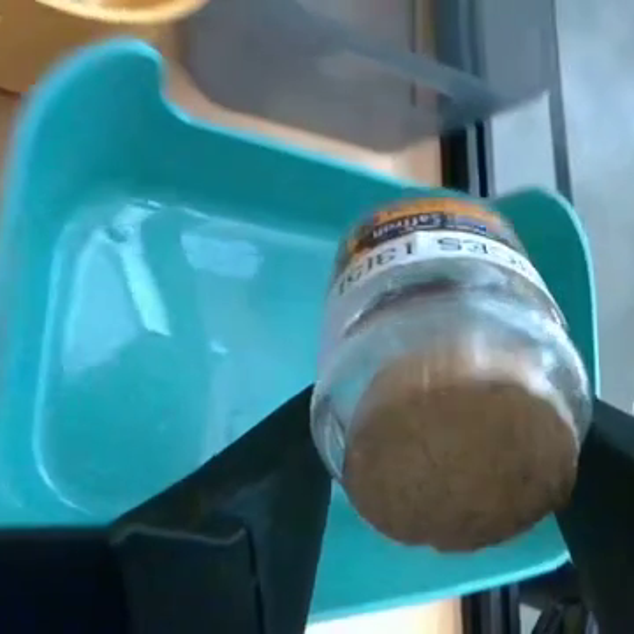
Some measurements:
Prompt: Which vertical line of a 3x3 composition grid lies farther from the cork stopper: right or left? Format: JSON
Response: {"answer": "left"}

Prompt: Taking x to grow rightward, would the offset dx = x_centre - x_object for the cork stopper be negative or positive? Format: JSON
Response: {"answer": "negative"}

